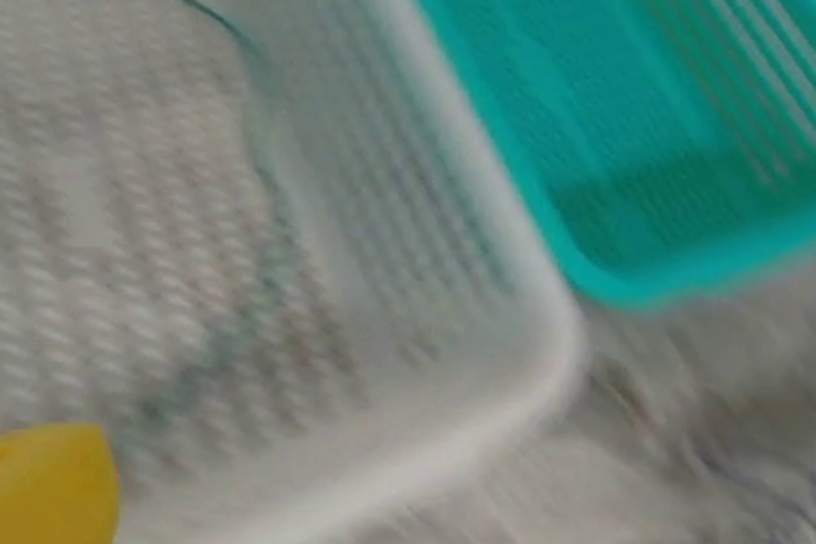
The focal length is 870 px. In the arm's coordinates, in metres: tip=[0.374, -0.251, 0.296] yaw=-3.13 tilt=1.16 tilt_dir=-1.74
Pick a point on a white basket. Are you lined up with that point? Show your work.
White basket: pixel (31, 214)
Going straight down, the gripper lands: below the image
Error right in the image ≈ -0.107 m
Error up in the image ≈ 0.172 m
Image right, in the arm's axes = (cos(yaw), sin(yaw)) = (cos(-3.13), sin(-3.13)) = (-1.000, -0.012)
Image up, in the arm's axes = (-sin(yaw), cos(yaw)) = (0.012, -1.000)
Move = error right × image right + error up × image up = -0.107 × (-1.000, -0.012) + 0.172 × (0.012, -1.000) = (0.109, -0.171) m
Goal = tip + move = (0.374, -0.251) + (0.109, -0.171) = (0.483, -0.422) m
Distance to move = √(0.109² + (-0.171)²) = 0.203 m
Lined up (within 0.02 m)? 0.203 ≥ 0.02, so no
